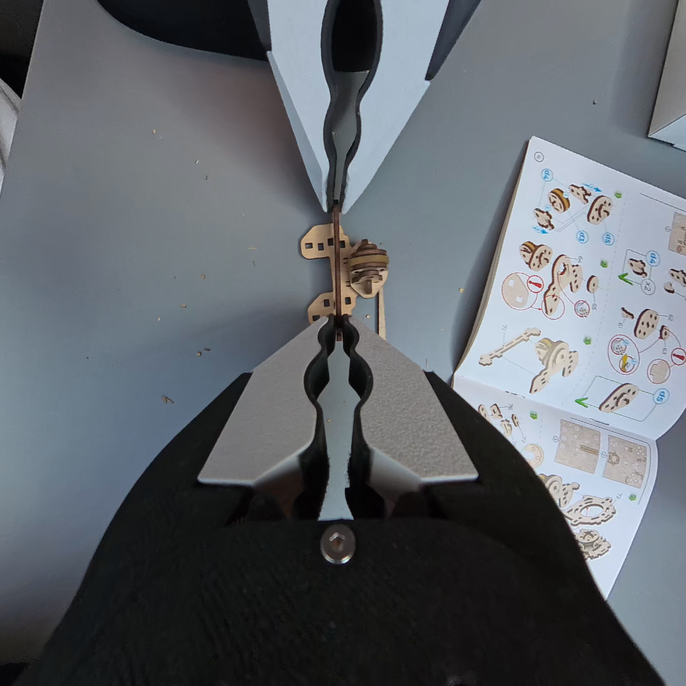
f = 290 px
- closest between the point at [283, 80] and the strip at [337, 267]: point at [283, 80]
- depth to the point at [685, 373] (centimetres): 17.5
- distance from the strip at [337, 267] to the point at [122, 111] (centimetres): 14.6
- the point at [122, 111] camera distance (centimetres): 15.8
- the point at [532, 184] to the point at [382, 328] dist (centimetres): 12.6
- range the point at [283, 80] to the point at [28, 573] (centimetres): 27.8
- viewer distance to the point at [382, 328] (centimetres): 17.0
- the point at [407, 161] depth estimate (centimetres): 17.1
